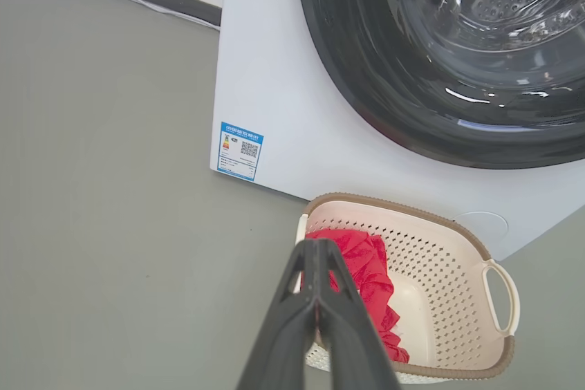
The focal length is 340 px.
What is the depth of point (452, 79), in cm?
40.9
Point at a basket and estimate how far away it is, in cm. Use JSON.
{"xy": [440, 285], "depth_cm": 57.0}
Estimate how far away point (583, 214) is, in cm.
89.7
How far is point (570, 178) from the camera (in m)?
0.501
